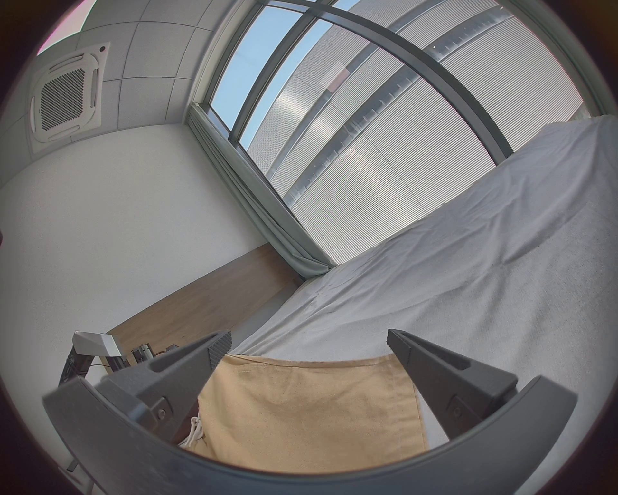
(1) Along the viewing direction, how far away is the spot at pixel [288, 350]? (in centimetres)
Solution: 45.4 cm or so.
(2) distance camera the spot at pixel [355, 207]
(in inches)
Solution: Maybe 42.2 in.
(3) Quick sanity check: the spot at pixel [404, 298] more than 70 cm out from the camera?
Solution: No
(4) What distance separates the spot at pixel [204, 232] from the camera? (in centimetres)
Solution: I'd estimate 115.1 cm.
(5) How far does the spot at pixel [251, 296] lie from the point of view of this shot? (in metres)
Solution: The spot at pixel [251, 296] sits about 1.110 m away.
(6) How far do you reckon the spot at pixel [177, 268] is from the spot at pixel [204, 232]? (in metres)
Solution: Roughly 0.344 m.
